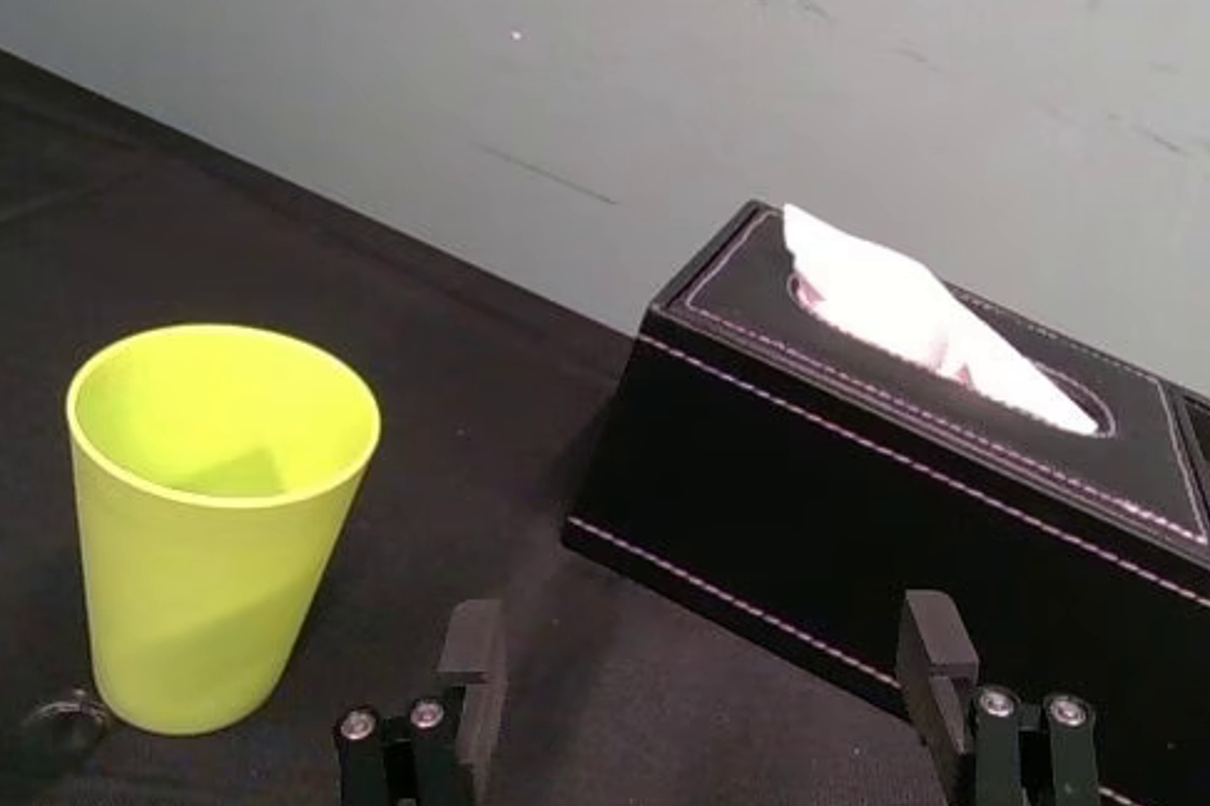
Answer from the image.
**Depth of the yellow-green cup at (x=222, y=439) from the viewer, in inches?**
9 in

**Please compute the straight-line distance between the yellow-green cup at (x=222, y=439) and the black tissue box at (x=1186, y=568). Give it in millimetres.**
249 mm

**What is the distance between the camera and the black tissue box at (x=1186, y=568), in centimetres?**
26 cm

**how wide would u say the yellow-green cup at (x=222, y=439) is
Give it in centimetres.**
5 cm

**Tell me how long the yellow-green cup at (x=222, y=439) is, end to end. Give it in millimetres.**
92 mm

